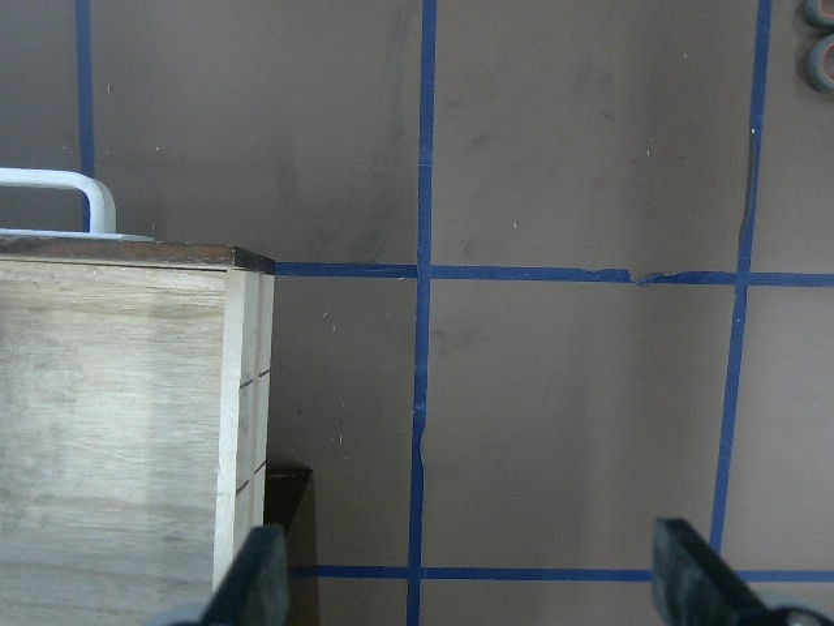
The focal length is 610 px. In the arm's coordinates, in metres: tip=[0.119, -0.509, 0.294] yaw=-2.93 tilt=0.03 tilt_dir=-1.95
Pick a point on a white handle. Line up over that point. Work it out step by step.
White handle: at (13, 176)
Going straight down, the gripper lands at: (432, 362)
Gap right in the picture: about -0.207 m
Gap up in the picture: about 0.121 m
Picture right, in the arm's axes = (cos(yaw), sin(yaw)) = (cos(-2.93), sin(-2.93)) = (-0.978, -0.210)
Picture up, in the arm's axes = (-sin(yaw), cos(yaw)) = (0.210, -0.978)
Move = gap right * picture right + gap up * picture up = -0.207 * (-0.978, -0.210) + 0.121 * (0.210, -0.978) = (0.228, -0.075) m
Goal = tip + move = (0.119, -0.509) + (0.228, -0.075) = (0.347, -0.584) m
Length of the move = sqrt(0.228^2 + (-0.075)^2) = 0.240 m
Lined up before moving (within 0.02 m)? 0.240 >= 0.02, so no
